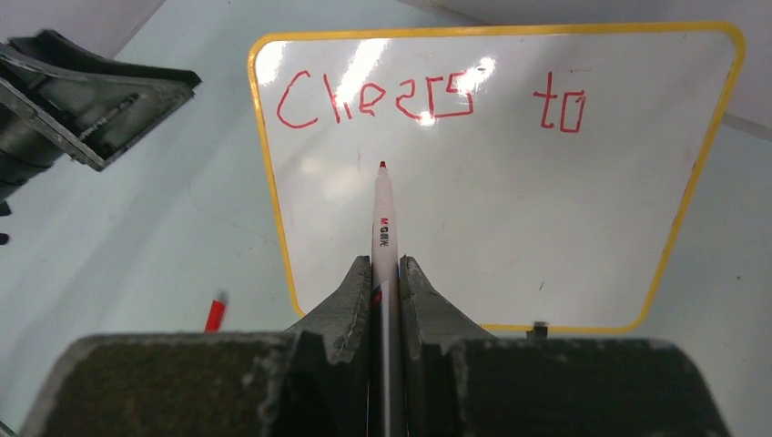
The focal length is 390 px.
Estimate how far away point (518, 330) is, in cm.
39.2
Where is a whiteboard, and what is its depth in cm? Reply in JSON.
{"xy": [540, 127], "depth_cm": 29.9}
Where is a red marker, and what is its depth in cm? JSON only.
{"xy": [220, 300], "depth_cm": 44.8}
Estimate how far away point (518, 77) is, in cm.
28.4
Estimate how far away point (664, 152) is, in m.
0.299
